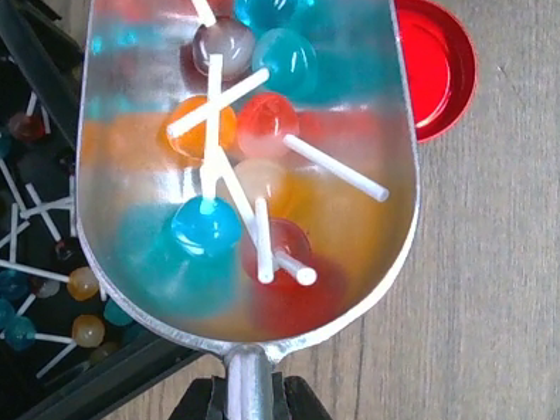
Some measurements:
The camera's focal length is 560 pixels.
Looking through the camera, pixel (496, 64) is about 0.257 m away.
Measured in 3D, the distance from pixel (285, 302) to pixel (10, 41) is 0.142 m.
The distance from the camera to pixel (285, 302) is 0.094 m.
